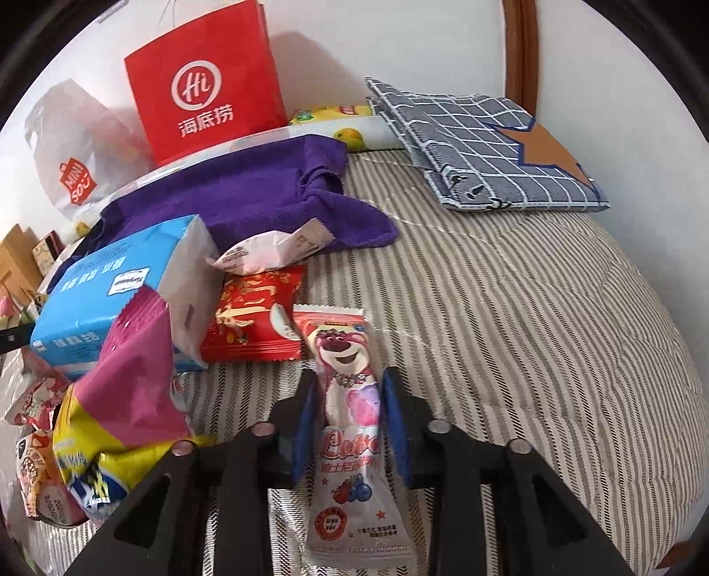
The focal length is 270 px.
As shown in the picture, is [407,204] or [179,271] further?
[407,204]

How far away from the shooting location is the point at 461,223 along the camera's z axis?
204 mm

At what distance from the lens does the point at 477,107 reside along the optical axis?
316mm

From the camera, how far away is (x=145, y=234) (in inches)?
5.18

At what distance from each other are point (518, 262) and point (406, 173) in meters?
0.170

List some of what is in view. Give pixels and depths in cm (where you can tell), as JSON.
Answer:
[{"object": "striped bed", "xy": [510, 310], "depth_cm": 14.5}, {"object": "red packet", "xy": [253, 319], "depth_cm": 12.7}, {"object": "white wrapper", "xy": [270, 253], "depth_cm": 14.6}, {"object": "blue tissue pack", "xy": [107, 293]}]

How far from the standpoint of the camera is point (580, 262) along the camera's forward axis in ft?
0.552

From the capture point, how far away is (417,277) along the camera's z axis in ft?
0.551

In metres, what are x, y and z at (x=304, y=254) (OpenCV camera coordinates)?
(-0.028, -0.033, 0.165)

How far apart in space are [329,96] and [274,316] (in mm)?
466

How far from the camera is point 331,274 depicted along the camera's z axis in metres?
0.176

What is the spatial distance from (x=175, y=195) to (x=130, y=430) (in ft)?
1.138

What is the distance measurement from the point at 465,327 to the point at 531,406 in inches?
2.26

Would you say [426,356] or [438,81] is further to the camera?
[438,81]

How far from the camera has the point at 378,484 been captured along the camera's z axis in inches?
3.42

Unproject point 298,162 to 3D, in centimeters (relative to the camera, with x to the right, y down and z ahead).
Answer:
(-6.1, -17.4, 29.0)

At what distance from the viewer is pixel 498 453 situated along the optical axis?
0.213 ft

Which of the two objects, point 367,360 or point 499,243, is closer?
point 367,360
